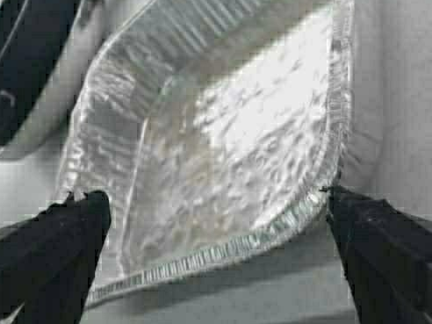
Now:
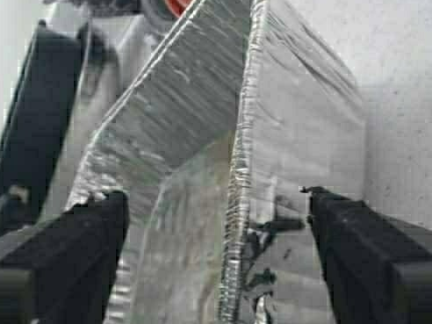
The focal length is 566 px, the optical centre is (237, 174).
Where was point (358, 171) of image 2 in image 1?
out of view
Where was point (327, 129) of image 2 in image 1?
out of view
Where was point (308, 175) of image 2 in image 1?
out of view
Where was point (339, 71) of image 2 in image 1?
out of view
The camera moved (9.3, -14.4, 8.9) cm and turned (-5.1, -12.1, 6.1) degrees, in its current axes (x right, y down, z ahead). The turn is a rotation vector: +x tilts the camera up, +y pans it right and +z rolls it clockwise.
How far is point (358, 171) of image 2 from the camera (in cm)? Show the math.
Same point in image 1: out of view, so can't triangulate
Depth by eye ~ 21.0 cm
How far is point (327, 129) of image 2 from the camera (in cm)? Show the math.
Same point in image 1: out of view, so can't triangulate
Depth by eye ~ 20.0 cm
